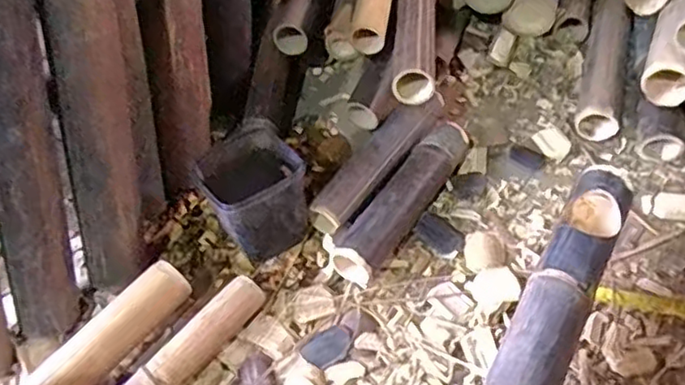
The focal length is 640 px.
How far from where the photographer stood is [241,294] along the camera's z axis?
2.418 feet

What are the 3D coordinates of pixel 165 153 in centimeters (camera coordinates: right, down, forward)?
(-23.3, -5.2, 84.9)

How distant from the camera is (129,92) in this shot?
29.14 inches

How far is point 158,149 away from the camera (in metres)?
0.838

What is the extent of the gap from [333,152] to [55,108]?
0.397 meters

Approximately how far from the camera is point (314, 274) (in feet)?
2.641

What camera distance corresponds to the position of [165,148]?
84.6 centimetres

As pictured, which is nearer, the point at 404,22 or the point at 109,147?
the point at 109,147

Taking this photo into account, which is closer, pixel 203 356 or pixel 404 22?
pixel 203 356

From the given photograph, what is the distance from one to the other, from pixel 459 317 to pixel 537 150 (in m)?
0.282

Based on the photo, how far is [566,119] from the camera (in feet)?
3.022

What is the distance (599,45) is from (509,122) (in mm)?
181

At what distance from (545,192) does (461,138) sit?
0.431 feet

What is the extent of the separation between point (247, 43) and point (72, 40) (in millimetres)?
304

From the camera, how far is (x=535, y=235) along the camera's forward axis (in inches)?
31.49

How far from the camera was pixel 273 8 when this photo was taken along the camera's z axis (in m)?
1.006

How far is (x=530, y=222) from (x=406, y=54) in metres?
0.264

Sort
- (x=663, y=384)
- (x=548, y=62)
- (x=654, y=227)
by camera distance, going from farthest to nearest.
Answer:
(x=548, y=62) → (x=654, y=227) → (x=663, y=384)

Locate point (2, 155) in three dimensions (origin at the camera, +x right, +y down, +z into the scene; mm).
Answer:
(-346, -38, 654)

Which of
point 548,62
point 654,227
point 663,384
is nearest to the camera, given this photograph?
point 663,384

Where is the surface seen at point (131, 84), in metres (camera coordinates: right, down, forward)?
(-0.247, -0.127, 0.750)

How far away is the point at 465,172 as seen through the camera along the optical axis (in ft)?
2.851
